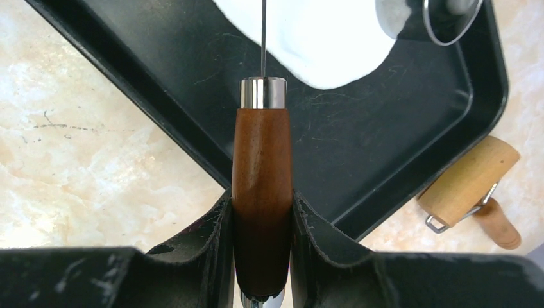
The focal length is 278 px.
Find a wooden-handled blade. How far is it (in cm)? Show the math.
Position in the image: (261, 161)
Opposite edges: (233, 154), (291, 154)
Size in pixels = 291 − 233 = 58 px
True size ≈ 2.4 cm
Distance = focal length × true size / size in pixels = 278 × 2.4 / 58 = 11.5 cm
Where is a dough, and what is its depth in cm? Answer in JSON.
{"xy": [321, 45], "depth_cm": 19.5}
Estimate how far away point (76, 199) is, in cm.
19.7
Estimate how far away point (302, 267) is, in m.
0.080
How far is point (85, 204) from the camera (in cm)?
20.0
